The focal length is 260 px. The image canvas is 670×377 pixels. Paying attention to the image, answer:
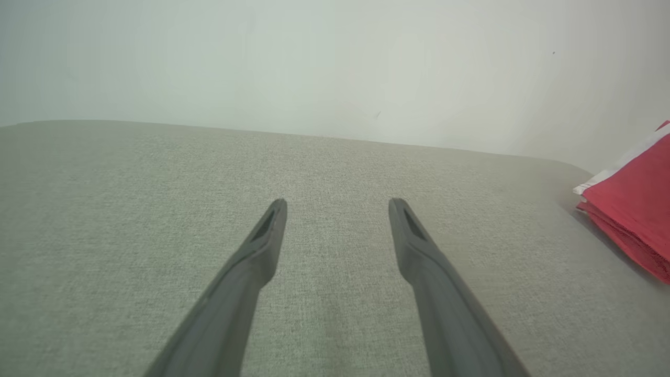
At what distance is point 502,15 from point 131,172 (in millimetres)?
692

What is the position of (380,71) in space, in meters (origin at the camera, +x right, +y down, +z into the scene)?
(0.093, -0.265, 0.521)

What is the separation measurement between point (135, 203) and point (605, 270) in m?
0.444

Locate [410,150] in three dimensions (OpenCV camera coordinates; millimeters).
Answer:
(124, -81, 416)

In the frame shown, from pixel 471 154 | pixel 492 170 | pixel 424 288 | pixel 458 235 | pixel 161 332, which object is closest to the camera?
pixel 424 288

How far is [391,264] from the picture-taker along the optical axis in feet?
0.648

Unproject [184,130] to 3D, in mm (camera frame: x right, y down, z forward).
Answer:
(-205, -93, 337)

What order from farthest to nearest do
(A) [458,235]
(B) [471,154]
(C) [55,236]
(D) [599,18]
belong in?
(D) [599,18] → (B) [471,154] → (A) [458,235] → (C) [55,236]

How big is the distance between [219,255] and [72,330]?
84 mm

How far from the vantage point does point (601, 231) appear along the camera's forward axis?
0.966ft

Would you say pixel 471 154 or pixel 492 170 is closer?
pixel 492 170

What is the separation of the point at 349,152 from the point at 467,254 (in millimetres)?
202

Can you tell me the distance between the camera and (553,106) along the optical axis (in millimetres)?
637

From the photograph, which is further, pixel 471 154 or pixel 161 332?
pixel 471 154

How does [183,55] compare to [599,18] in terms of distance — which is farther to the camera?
[599,18]

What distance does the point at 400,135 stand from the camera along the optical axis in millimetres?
611

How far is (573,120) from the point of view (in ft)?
2.215

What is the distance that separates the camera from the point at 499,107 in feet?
2.012

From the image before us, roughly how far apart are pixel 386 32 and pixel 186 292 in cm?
53.7

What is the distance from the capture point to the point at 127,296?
14.6cm

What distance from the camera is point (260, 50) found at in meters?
0.461

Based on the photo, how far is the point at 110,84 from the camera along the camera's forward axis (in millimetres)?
444

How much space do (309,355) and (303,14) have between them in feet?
1.700
